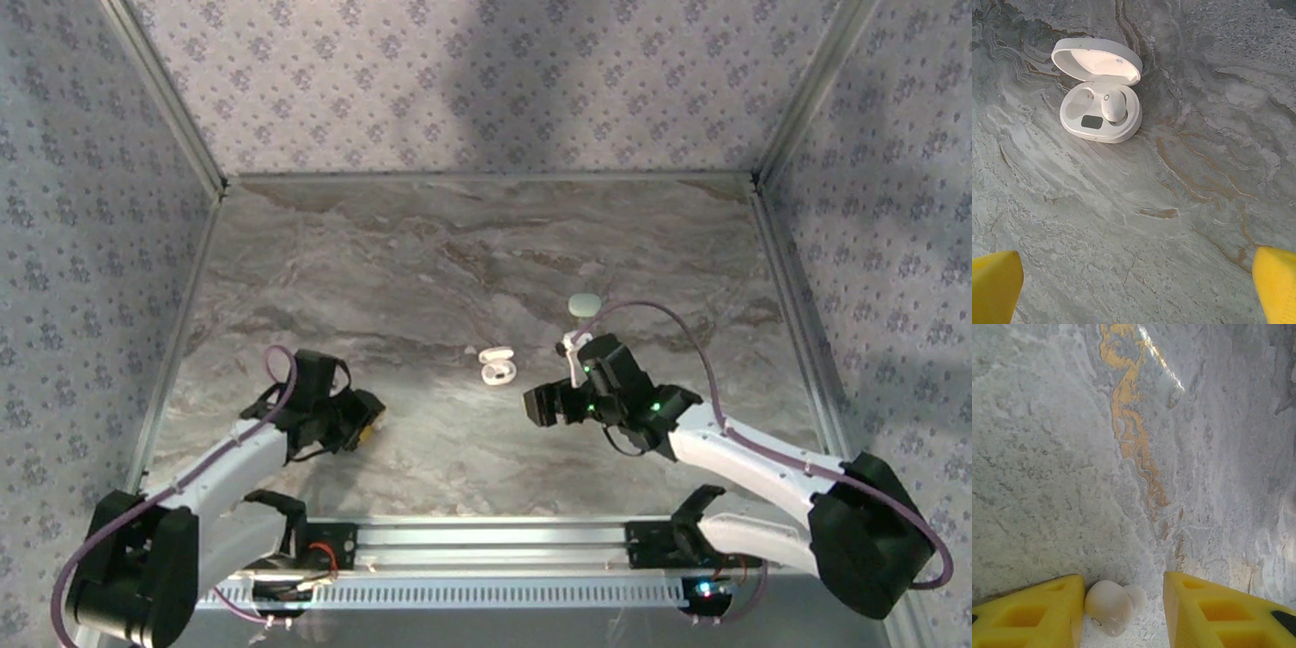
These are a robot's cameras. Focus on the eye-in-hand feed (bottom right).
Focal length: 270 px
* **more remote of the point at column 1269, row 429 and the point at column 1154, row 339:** The point at column 1269, row 429
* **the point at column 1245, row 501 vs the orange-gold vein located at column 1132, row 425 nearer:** The orange-gold vein located at column 1132, row 425
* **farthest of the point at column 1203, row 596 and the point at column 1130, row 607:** The point at column 1130, row 607
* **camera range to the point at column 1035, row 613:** 0.070 m
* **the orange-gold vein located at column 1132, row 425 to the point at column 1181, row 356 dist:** 0.025 m
